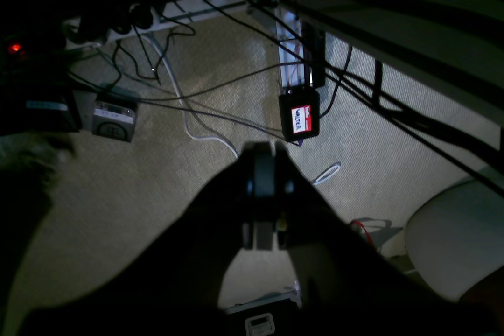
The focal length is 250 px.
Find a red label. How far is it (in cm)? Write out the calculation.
Position in the image: (299, 116)
Edges: (300, 106), (302, 132)
Apparent span = √((302 - 300)² + (132 - 106)²) = 26 px
Actual span ≈ 6.9 cm
Distance from the camera = focal length · actual span / apparent span = 250 · 6.9 / 26 = 66.3 cm
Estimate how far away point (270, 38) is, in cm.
56.8
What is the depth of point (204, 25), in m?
0.535
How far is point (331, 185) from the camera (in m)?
0.894
